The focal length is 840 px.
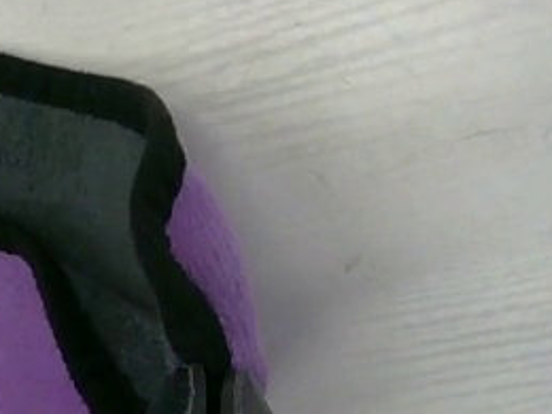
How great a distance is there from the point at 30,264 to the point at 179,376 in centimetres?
10.3

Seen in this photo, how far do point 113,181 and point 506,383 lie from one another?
0.391 feet

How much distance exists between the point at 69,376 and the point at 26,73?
3.31 inches

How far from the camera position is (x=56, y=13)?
23.0 cm

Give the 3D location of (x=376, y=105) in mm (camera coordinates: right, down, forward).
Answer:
(26, -26, 226)

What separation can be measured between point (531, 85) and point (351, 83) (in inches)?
1.82

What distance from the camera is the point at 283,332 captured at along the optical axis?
0.229m

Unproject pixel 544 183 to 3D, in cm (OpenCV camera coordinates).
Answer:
(7.0, -0.6, 22.4)

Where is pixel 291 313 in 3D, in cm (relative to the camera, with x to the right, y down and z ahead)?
(0.4, 2.9, 22.9)

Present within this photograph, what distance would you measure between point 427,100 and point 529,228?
0.043 metres

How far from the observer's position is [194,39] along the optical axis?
0.228 metres

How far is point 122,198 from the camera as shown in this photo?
0.224 metres

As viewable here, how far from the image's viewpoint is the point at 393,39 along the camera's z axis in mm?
225

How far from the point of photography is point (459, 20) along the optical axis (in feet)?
0.735

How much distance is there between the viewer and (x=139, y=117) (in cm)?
22.4

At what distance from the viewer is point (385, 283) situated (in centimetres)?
22.7

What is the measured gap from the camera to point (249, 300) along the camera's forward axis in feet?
0.746

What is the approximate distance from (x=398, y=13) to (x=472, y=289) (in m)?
0.075
